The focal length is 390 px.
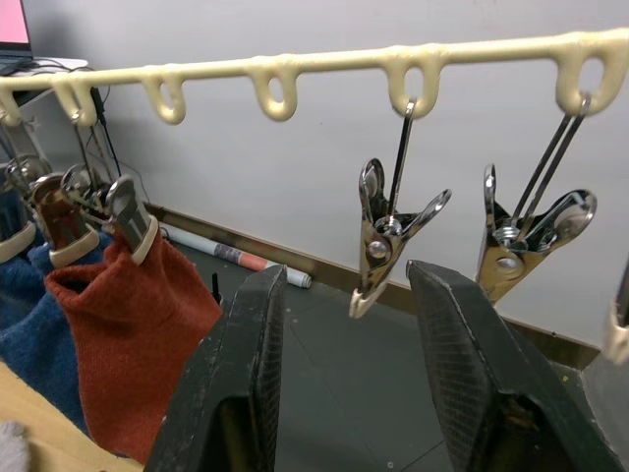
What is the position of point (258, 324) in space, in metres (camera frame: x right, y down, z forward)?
(-0.011, 0.017, 0.071)

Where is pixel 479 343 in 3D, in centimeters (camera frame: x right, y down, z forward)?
(2.8, 1.9, 6.6)

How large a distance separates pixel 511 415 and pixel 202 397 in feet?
0.159

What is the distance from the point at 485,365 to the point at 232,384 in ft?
0.134

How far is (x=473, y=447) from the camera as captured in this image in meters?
0.066

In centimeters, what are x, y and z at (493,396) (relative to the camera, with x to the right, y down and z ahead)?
(2.8, 2.5, 5.9)

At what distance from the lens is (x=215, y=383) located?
0.062 m

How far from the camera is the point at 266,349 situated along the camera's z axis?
0.224 ft

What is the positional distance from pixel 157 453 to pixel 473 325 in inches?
2.17

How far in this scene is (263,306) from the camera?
7.6 cm

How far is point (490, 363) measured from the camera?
0.062m

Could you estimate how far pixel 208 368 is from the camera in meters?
0.064

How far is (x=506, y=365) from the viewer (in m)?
0.062

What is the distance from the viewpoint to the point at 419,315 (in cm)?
9.8

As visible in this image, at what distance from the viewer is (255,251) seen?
1.174 meters
